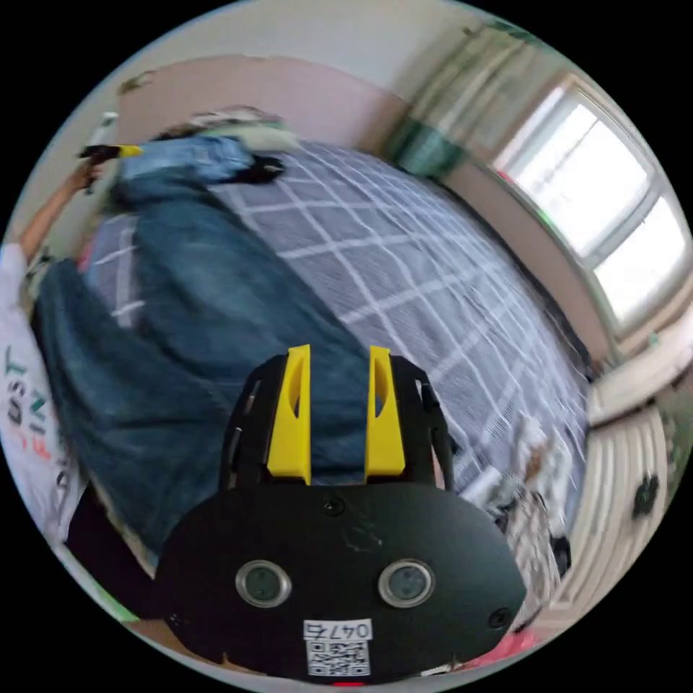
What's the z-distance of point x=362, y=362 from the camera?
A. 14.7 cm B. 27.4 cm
B.
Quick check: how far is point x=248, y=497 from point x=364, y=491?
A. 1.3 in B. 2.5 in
A.
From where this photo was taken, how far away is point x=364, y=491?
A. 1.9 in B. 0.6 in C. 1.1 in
A.
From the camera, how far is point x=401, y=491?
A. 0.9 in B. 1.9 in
B.
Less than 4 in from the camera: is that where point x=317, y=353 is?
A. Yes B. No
B.
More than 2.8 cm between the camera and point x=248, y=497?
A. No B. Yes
B.
